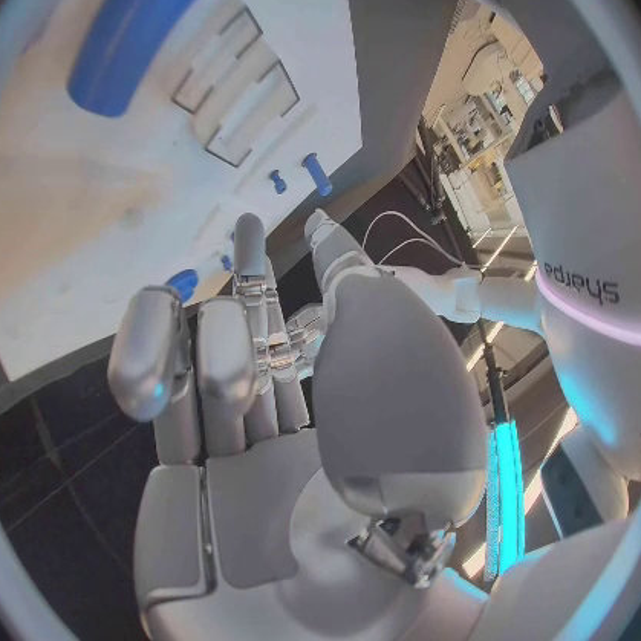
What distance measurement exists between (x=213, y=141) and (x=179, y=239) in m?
0.120

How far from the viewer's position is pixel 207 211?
0.608 feet

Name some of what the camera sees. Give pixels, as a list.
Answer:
- board (77, 218)
- blue bar (135, 28)

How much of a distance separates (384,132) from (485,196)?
3.577 meters

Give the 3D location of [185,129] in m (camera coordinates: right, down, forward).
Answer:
(-0.089, -0.102, 0.096)

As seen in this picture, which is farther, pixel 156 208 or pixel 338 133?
pixel 338 133

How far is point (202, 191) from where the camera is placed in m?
0.158

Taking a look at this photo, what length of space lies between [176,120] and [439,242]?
792 mm

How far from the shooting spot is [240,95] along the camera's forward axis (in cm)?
9.0

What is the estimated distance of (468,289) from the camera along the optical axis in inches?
17.17

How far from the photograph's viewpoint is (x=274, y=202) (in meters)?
0.267

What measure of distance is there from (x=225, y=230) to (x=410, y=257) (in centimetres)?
65.2

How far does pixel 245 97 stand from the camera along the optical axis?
0.304ft

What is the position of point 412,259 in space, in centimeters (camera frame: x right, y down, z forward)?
(33.6, -17.6, 70.0)

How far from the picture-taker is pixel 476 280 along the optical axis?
43.0 cm

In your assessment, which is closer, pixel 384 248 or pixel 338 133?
pixel 338 133

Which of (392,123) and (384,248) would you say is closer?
(392,123)

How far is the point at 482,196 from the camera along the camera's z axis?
250.4 cm
